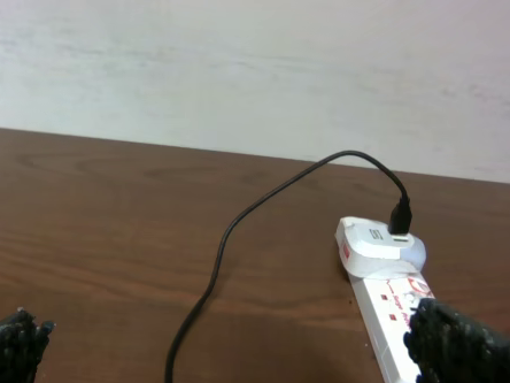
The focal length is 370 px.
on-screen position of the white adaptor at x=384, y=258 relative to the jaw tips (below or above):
above
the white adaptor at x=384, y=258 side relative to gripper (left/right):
right
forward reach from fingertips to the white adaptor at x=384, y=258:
20 centimetres
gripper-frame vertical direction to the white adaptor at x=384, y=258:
down
